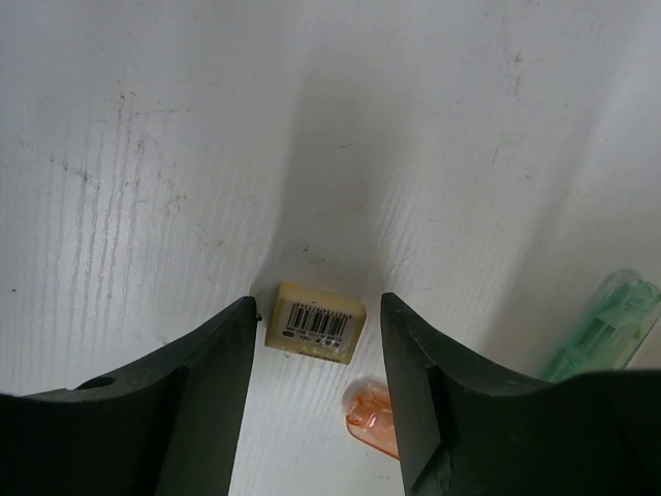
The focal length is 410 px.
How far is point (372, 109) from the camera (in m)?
0.134
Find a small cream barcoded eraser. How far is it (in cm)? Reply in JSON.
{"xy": [315, 322], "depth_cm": 14.7}
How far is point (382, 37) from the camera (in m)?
0.128
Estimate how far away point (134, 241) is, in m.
0.139
